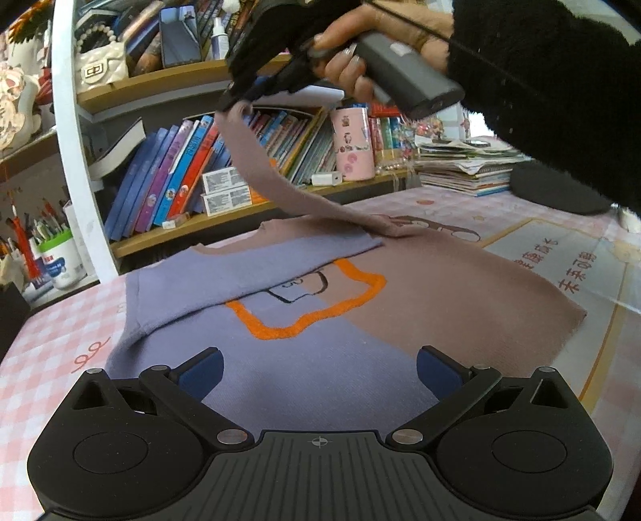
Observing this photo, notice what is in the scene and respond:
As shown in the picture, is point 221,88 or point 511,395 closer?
point 511,395

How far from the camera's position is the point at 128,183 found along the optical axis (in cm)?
46.2

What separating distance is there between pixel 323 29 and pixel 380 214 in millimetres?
367

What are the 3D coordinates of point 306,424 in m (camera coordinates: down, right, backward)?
(0.081, -0.008, -0.150)

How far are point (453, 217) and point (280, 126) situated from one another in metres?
0.392

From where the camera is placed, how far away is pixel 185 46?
0.380 meters

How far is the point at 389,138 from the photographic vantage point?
742 mm

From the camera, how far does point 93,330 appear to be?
0.917ft

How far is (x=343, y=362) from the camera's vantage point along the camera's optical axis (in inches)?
7.57

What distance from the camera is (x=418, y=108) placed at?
0.510 ft

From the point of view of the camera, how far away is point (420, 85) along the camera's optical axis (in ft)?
0.481

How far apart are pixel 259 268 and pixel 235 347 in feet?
0.439

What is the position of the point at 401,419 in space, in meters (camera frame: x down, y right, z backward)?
(0.077, 0.043, -0.144)

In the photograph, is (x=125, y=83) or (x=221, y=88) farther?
(x=221, y=88)

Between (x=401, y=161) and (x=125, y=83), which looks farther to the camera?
(x=401, y=161)

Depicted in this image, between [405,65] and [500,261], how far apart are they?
20.7 centimetres

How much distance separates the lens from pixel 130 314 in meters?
0.271

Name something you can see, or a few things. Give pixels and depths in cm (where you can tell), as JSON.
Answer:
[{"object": "pink checked cover", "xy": [52, 341]}, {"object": "sweater", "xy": [421, 297], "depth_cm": 24.3}, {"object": "mauve sleeve", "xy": [257, 160]}, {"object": "bookshelf", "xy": [224, 217], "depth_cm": 51.4}, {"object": "pen cup", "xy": [60, 257]}, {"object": "white post", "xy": [76, 160], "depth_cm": 32.8}]
